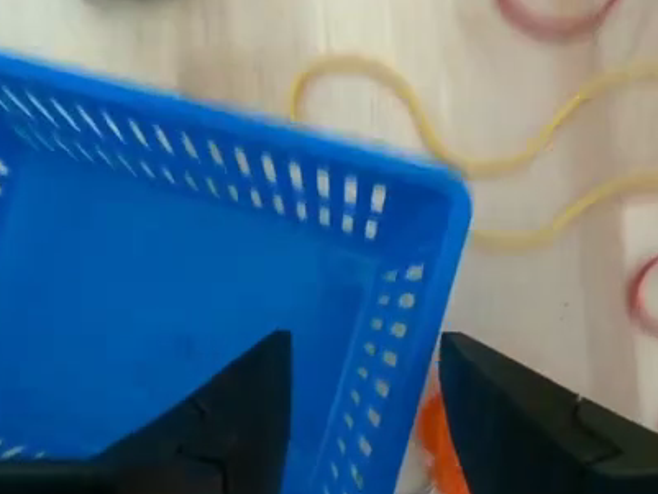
### How far back from the lens is pixel <15, 379>?
around 16.9 cm

### How far back from the lens is pixel <242, 207>?
around 17.0 cm

### How far back from the lens is pixel <550, 292>?
around 16.5 cm

### How far back from the lens is pixel <182, 271>?
around 17.1 cm

